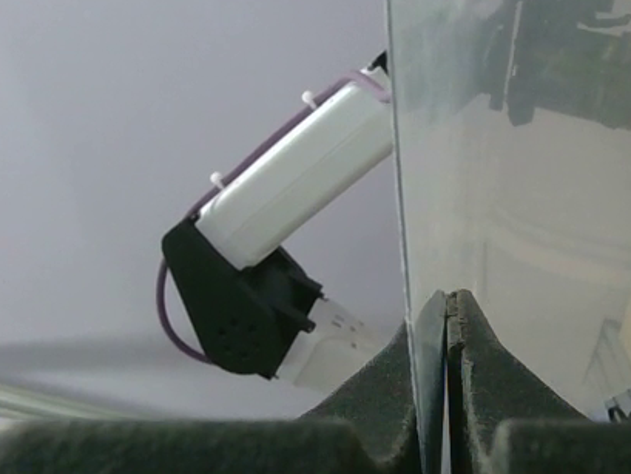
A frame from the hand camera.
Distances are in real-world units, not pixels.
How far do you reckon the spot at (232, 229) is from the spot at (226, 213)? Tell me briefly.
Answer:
~12 mm
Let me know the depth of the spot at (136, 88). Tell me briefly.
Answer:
Close to 853 mm.
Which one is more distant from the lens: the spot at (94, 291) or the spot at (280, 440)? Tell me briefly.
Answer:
Looks like the spot at (94, 291).
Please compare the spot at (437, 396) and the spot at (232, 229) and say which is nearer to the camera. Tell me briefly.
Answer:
the spot at (437, 396)
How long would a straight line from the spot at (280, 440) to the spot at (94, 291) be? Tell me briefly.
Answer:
Somewhere around 957 mm.
